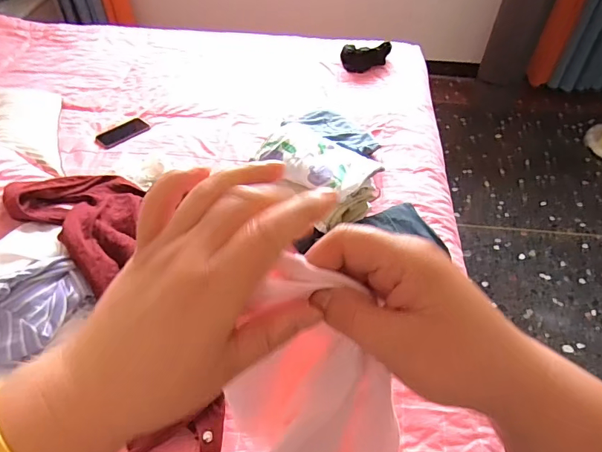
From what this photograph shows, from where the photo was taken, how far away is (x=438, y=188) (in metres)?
1.11

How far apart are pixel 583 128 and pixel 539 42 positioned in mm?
445

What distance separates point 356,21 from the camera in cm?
238.4

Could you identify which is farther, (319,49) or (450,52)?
(450,52)

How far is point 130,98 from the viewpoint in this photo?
4.347 ft

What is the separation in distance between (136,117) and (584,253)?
161.2 centimetres

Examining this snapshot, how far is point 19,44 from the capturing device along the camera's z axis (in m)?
1.49

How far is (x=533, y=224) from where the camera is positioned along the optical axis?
1.69 metres

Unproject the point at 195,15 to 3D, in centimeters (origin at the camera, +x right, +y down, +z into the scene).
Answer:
(-55.8, -111.7, 229.9)

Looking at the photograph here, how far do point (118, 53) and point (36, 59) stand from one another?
0.26 m

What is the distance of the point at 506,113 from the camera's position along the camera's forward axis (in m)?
2.10

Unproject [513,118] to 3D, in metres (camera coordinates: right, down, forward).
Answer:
(1.022, -0.515, 2.081)

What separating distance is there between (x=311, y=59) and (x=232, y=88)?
12.60 inches

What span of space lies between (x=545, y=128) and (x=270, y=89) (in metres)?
1.42

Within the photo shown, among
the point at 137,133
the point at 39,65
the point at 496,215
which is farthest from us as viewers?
the point at 496,215

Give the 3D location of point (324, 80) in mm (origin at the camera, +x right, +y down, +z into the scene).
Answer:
(75, -465, 1388)

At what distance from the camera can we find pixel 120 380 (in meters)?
0.18

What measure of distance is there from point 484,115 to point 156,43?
60.15 inches

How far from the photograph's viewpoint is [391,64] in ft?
4.78

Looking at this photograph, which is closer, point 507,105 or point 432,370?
point 432,370

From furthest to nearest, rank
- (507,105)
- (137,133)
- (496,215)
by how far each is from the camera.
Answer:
(507,105)
(496,215)
(137,133)

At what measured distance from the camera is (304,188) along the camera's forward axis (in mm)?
927

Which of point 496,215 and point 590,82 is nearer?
point 496,215
